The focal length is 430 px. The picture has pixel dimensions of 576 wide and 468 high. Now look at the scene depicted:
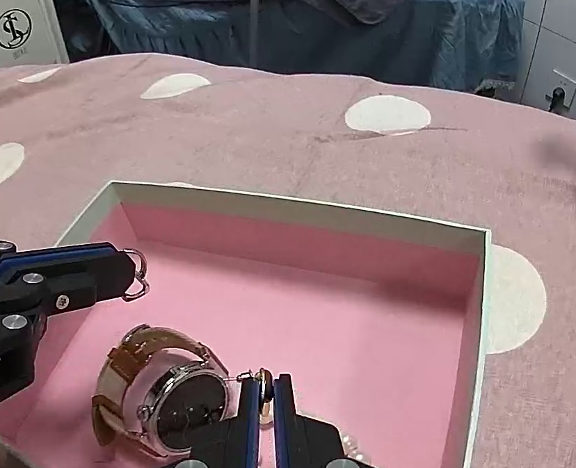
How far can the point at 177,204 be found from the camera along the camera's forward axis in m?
0.222

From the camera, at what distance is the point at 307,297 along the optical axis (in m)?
0.213

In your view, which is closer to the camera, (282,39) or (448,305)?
(448,305)

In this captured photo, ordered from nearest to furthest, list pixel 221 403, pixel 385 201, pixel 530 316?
1. pixel 221 403
2. pixel 530 316
3. pixel 385 201

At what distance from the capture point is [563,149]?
11.01 inches

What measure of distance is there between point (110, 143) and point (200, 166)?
0.093 metres

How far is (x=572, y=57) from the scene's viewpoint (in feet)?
3.112

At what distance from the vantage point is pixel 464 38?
0.707 metres

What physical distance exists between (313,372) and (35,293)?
0.122m

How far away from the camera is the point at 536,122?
315mm

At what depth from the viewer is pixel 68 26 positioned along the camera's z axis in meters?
1.443

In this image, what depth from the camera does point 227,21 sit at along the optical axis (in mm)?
882

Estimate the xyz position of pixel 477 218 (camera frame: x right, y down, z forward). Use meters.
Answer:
(0.113, -0.011, 0.237)

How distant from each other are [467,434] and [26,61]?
1.534m

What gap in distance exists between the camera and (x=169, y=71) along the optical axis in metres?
0.420

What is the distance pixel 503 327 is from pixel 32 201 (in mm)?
325

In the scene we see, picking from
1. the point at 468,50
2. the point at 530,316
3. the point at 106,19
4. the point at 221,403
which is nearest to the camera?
the point at 221,403

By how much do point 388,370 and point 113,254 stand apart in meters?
0.126

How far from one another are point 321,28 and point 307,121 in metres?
0.502

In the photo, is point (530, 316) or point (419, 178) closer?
point (530, 316)

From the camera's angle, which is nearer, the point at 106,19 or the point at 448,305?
the point at 448,305

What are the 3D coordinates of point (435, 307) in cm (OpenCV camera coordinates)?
(7.3, 3.5, 19.8)

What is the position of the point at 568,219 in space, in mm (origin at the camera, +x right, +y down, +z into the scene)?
(176, -14, 226)
